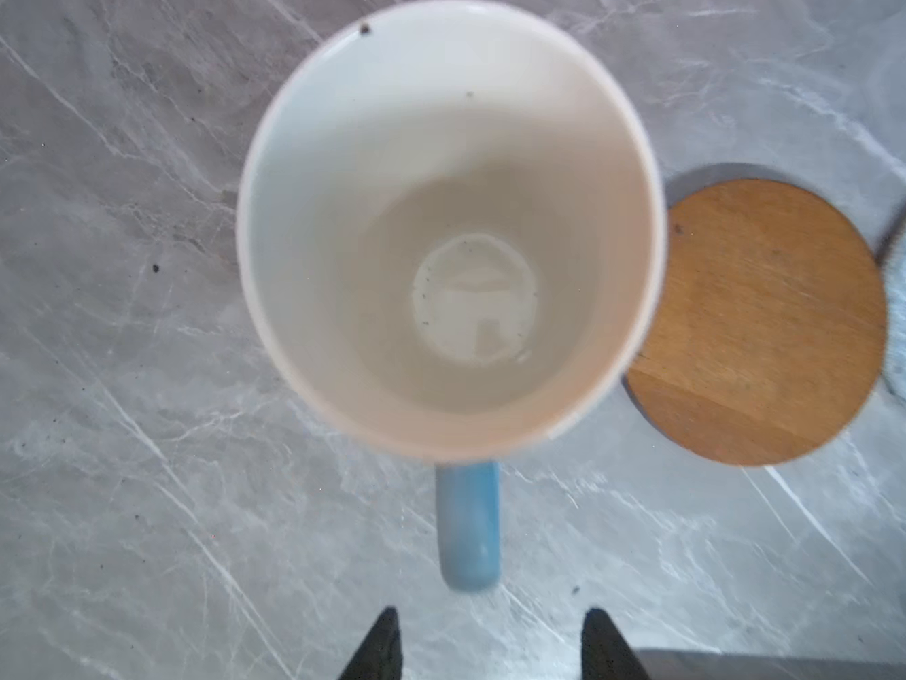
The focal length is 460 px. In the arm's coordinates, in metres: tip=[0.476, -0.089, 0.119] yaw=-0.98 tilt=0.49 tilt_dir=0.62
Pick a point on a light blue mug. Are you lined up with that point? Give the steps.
Light blue mug: at (466, 269)
Spot straight below the gripper: (492, 508)
Gap right in the image ~ -0.011 m
Gap up in the image ~ 0.095 m
Image right, in the arm's axes = (cos(yaw), sin(yaw)) = (cos(-0.98), sin(-0.98)) = (0.557, -0.830)
Image up, in the arm's axes = (-sin(yaw), cos(yaw)) = (0.830, 0.557)
Move = gap right * image right + gap up * image up = -0.011 * (0.557, -0.830) + 0.095 * (0.830, 0.557) = (0.073, 0.062) m
Target = tip + move = (0.476, -0.089) + (0.073, 0.062) = (0.549, -0.027) m
Distance to move = sqrt(0.073**2 + 0.062**2) = 0.096 m
Lined up (within 0.02 m)? 0.096 >= 0.02, so no
